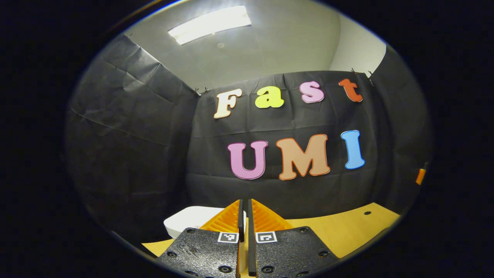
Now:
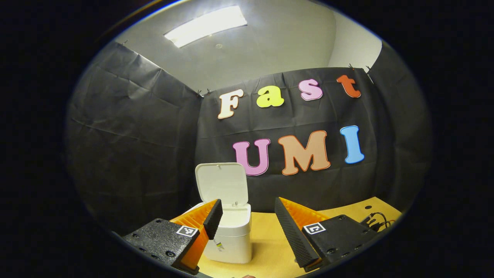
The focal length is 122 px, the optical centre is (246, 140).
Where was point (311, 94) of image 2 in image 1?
[312, 96]
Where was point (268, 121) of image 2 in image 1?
[266, 122]
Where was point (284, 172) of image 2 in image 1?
[281, 177]
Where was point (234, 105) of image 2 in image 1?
[232, 105]
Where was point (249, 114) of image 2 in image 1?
[247, 114]
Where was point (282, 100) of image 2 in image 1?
[282, 101]
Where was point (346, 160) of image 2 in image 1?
[346, 165]
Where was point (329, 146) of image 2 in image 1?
[330, 150]
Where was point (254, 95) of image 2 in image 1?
[253, 95]
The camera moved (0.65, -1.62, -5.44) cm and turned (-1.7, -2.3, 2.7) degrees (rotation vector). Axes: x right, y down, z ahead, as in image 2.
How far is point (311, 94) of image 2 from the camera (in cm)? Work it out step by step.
Match in image 1: (312, 96)
Lens distortion: too large to triangulate
Depth by eye: about 81.9 cm
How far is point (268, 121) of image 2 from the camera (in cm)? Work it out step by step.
Match in image 1: (266, 122)
Lens distortion: small
With the camera's turn undone = (266, 122) rotated by (1.7, 2.3, -2.7) degrees = (270, 117)
Shift in y = 117 - 121 = -4 px, too small to triangulate
Depth by eye: about 94.7 cm
